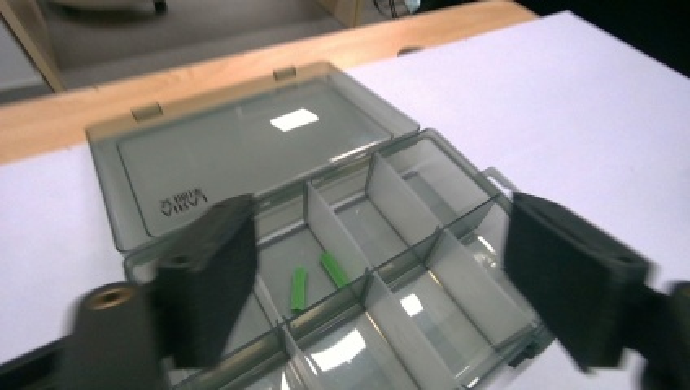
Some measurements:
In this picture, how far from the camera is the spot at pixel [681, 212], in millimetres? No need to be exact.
The camera is 275mm from the spot at pixel [681, 212].
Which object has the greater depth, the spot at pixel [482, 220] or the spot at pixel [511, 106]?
The spot at pixel [511, 106], by depth.
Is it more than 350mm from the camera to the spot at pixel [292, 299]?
no
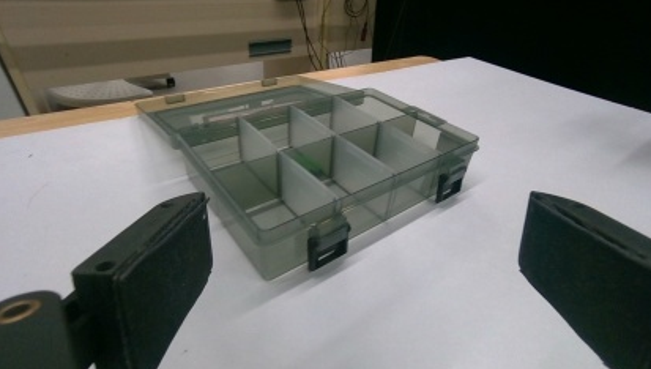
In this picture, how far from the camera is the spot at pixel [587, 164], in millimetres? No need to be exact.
The camera is 337mm from the spot at pixel [587, 164].
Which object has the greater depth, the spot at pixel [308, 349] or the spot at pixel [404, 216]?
The spot at pixel [404, 216], by depth.
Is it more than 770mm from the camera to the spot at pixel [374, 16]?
yes
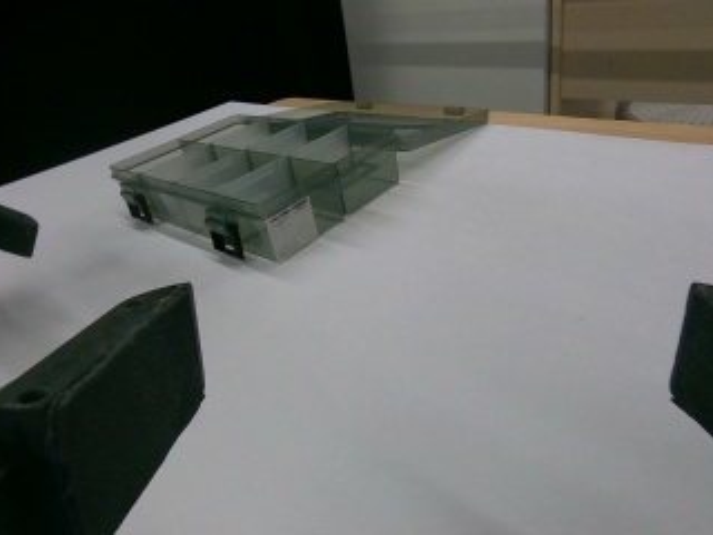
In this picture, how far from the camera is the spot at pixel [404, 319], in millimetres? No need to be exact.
The camera is 235mm from the spot at pixel [404, 319].
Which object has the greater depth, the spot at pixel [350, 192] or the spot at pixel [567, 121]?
The spot at pixel [567, 121], by depth.
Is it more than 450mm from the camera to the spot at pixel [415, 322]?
no
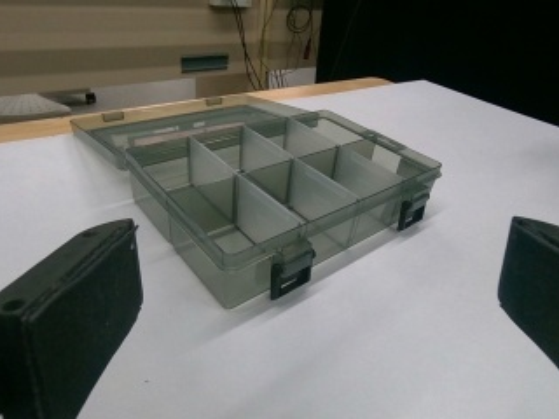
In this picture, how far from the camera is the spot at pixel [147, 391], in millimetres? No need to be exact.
The camera is 160mm from the spot at pixel [147, 391].
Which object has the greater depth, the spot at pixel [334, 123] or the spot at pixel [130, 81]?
The spot at pixel [130, 81], by depth.
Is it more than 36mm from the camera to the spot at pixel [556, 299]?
yes
